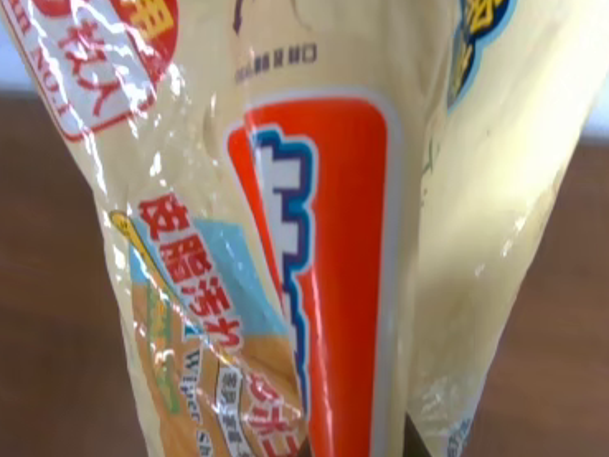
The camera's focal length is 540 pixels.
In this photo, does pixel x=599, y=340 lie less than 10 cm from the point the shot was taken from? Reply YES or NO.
NO
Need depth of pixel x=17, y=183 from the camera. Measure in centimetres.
about 39.3 cm
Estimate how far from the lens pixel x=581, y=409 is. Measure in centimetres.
about 23.1 cm
